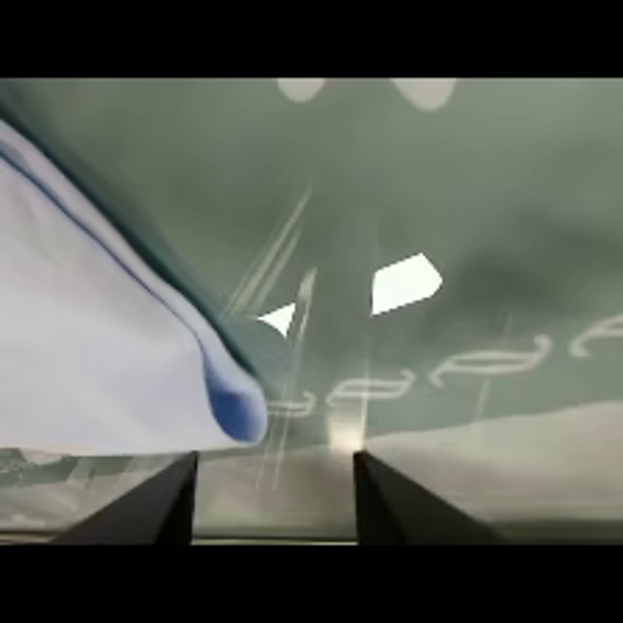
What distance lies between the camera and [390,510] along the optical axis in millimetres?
155

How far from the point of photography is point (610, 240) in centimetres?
13.5

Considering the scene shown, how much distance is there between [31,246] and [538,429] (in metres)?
0.17

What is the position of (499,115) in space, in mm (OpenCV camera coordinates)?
(44, -44, 123)

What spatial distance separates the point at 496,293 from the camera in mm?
156

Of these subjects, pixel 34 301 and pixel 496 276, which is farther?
pixel 34 301

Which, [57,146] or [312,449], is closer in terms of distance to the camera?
[57,146]

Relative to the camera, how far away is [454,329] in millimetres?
171

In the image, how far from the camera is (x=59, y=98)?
6.21 inches

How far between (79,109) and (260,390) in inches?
4.34

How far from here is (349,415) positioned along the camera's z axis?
0.727 ft

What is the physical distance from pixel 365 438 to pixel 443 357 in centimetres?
5.8

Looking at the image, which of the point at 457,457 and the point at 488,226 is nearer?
the point at 488,226

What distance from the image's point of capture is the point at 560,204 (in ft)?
0.43

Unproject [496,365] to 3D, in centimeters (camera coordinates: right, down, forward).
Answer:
(6.2, 0.5, 17.6)

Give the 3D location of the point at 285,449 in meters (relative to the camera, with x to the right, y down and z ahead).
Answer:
(0.006, 0.042, 0.256)

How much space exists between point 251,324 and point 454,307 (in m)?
0.06

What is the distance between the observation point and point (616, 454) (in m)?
0.19

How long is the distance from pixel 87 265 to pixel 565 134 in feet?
0.47

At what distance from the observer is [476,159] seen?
0.13m

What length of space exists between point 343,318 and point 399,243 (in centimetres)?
3.4
